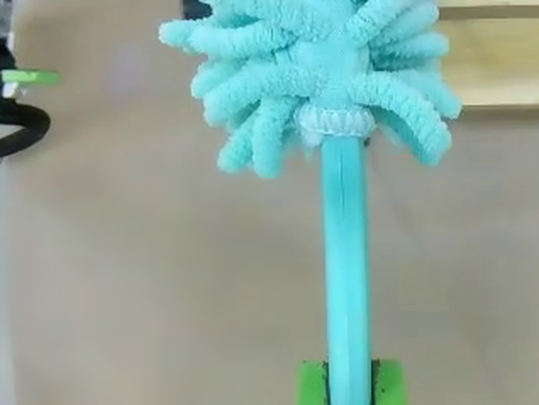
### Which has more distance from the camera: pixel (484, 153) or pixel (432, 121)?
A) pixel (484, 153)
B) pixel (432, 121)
A

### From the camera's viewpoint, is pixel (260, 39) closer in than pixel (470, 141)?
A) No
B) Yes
B

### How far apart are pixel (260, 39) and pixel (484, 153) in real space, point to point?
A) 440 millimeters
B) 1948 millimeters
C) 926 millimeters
A

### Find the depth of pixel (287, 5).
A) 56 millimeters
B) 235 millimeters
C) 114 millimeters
C

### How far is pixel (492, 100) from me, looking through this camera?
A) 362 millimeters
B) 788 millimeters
A

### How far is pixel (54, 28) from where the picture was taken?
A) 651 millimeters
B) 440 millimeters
A

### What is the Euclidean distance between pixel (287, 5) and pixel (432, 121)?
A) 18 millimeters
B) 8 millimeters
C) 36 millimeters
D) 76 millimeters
C

